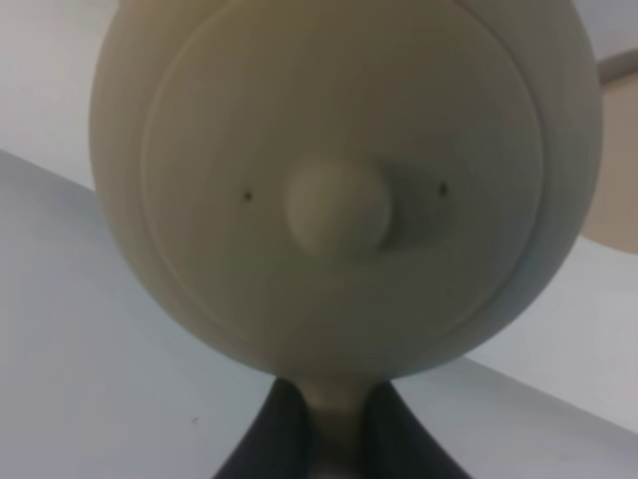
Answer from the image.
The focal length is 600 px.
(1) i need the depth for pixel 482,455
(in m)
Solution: 0.468 m.
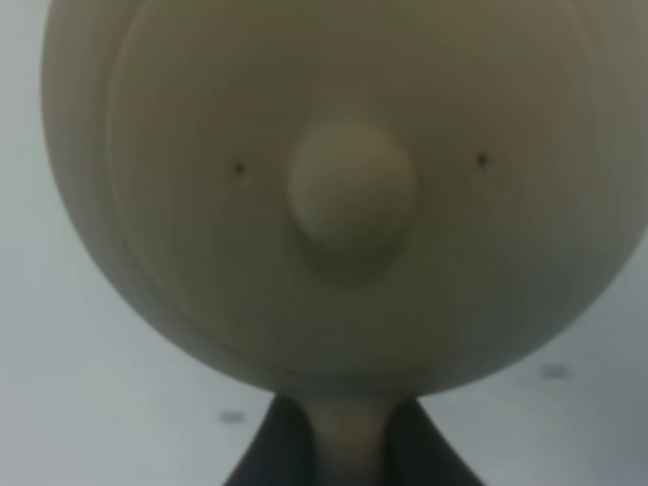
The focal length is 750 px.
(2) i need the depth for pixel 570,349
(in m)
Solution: 0.253 m.
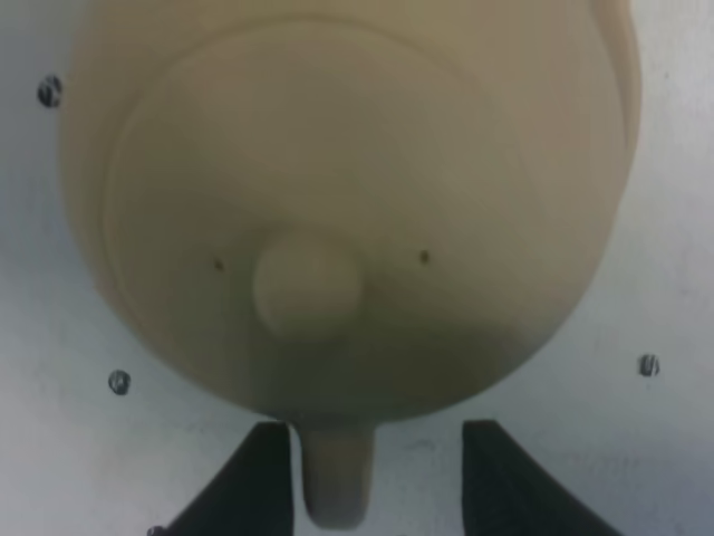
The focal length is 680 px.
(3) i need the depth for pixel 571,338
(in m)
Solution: 0.163 m.
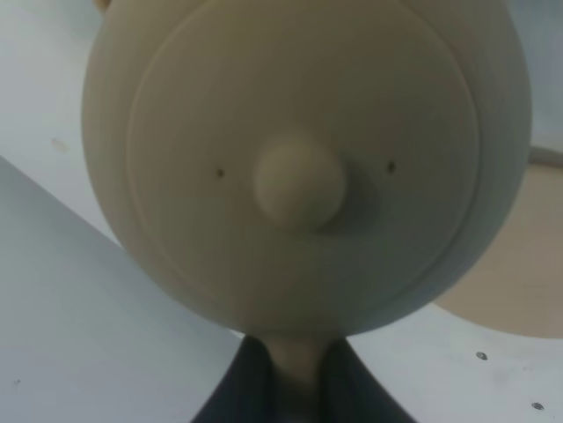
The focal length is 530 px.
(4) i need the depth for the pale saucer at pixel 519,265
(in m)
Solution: 0.233 m.
